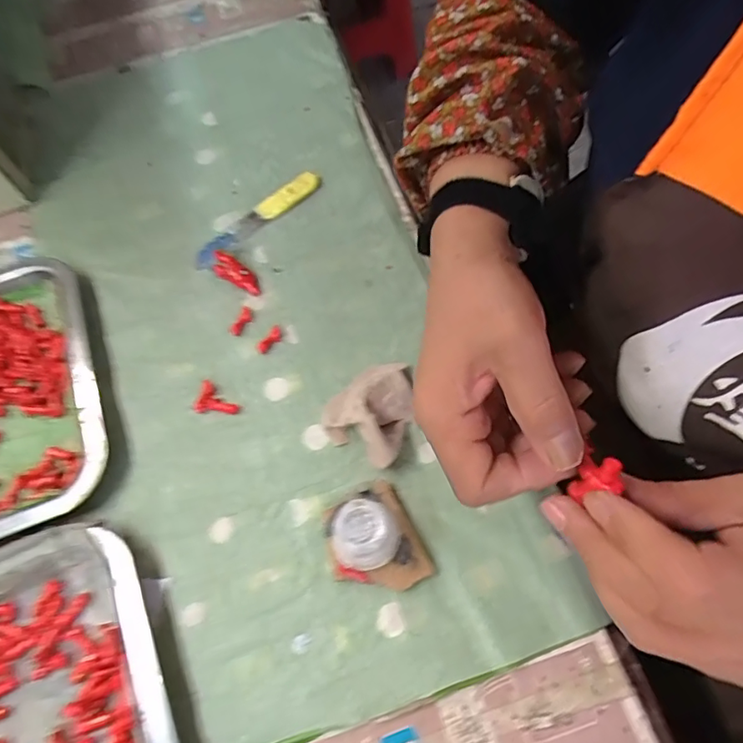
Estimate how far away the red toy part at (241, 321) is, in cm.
38.8
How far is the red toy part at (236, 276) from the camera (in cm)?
39.6
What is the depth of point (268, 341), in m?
0.39
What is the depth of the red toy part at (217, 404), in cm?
36.7
